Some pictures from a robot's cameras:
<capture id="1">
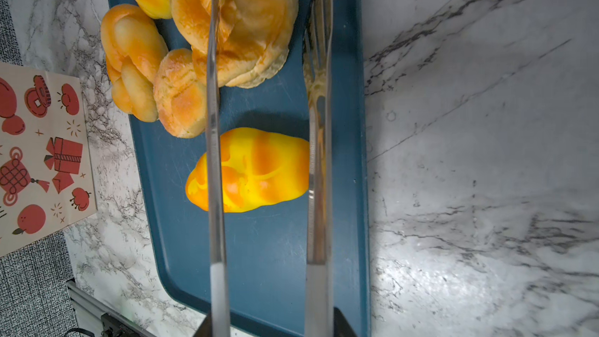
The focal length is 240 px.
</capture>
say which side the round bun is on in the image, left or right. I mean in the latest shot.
left
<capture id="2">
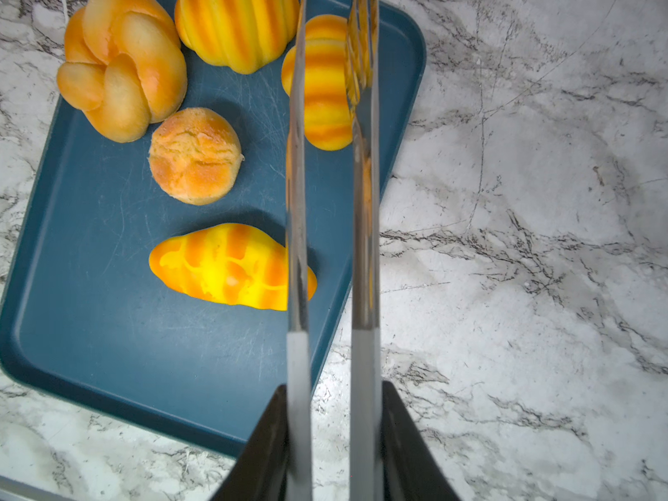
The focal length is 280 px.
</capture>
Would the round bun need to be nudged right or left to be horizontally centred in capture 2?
right
